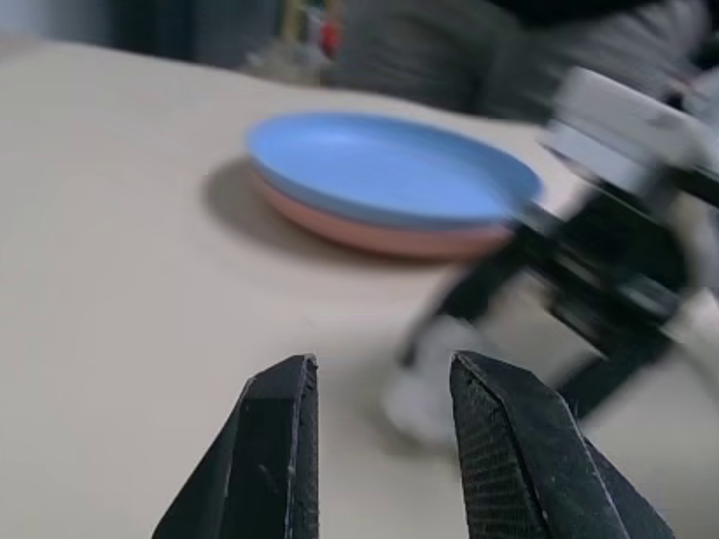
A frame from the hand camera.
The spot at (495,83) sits 85.7 centimeters from the camera.
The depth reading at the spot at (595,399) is 24.0 centimeters.
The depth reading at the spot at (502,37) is 84.5 centimeters.
